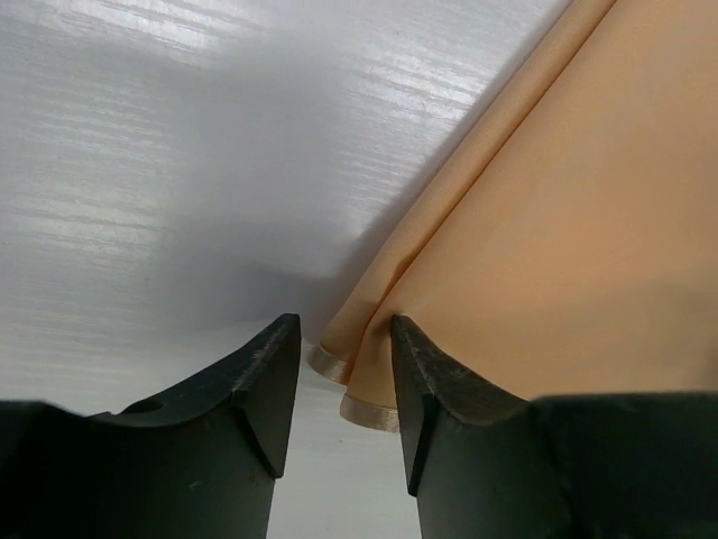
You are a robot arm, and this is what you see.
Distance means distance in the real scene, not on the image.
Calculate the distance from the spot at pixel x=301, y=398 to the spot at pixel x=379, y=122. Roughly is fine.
4 in
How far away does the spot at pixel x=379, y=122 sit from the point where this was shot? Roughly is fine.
6 in
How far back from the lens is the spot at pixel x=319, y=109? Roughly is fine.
5 in
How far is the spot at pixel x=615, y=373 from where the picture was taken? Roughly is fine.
8 in
